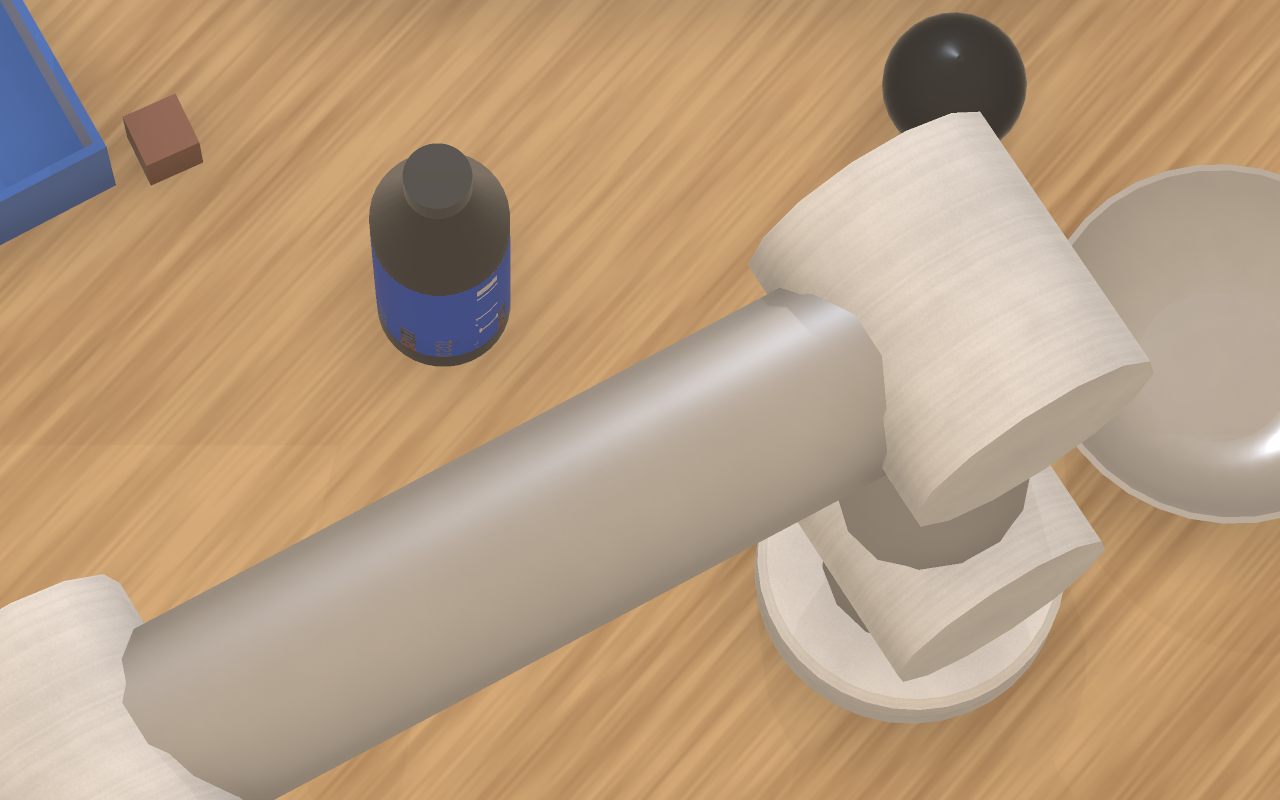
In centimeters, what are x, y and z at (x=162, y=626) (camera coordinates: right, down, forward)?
(-17.5, 8.3, 171.8)

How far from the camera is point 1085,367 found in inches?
66.67

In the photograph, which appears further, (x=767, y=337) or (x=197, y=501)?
(x=197, y=501)

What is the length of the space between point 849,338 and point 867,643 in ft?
1.34

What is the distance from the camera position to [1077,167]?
2.20 metres

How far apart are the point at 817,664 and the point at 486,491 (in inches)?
16.30

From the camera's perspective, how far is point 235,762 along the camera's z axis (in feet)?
5.58

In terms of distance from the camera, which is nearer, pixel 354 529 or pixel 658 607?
pixel 354 529

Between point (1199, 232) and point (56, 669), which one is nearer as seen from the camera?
point (56, 669)

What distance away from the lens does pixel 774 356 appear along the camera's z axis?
1.71 meters

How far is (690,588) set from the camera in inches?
84.08

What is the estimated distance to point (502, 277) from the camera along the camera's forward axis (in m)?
2.09

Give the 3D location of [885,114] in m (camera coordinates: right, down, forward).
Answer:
(0.116, -0.135, 2.207)

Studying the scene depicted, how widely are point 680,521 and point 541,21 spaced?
55.9 centimetres

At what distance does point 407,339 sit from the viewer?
213.9 cm

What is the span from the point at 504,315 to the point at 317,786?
0.764 ft

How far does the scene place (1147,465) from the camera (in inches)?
84.40
